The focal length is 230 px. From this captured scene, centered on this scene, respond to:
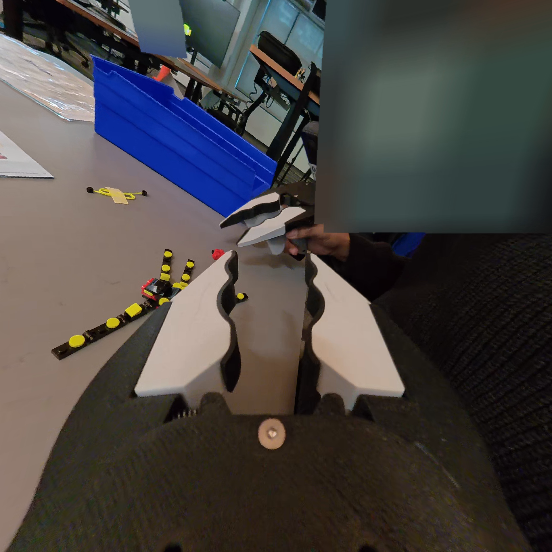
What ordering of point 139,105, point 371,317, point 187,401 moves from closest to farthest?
point 187,401 < point 371,317 < point 139,105

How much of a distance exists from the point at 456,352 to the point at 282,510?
201 millimetres

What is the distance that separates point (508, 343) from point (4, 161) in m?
0.471

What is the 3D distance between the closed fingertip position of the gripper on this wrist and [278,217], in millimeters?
164

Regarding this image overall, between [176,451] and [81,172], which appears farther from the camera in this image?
[81,172]

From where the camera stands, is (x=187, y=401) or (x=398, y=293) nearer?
(x=187, y=401)

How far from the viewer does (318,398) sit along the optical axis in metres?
0.212

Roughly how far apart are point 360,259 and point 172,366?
37.9 cm

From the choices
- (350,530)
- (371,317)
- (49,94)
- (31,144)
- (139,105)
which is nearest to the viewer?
(350,530)

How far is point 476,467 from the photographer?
4.9 centimetres

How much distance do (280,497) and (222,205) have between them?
41.8cm

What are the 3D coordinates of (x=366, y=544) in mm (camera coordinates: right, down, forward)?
(14, 43, 37)

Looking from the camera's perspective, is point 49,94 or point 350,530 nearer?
point 350,530

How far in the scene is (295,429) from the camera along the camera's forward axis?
0.051m

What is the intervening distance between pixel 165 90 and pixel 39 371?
576mm

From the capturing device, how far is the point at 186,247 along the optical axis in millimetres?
303

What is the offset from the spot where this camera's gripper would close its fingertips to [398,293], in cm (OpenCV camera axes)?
(15.4, 3.7, 13.9)

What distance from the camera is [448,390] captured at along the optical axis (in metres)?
0.065

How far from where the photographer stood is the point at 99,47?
12.418ft

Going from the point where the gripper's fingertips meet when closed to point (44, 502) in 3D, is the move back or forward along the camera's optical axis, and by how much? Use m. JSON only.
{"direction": "back", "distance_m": 0.109}

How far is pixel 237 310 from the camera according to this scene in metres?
0.270

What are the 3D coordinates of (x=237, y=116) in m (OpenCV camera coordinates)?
(-0.552, -2.271, 3.305)

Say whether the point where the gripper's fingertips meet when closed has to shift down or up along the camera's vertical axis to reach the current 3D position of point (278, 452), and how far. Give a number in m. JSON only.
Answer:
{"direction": "down", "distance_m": 0.051}

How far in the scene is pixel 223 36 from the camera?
4.532m

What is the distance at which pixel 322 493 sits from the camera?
42 mm

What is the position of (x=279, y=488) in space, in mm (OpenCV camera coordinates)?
(1, 39, 43)

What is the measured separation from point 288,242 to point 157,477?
336 millimetres
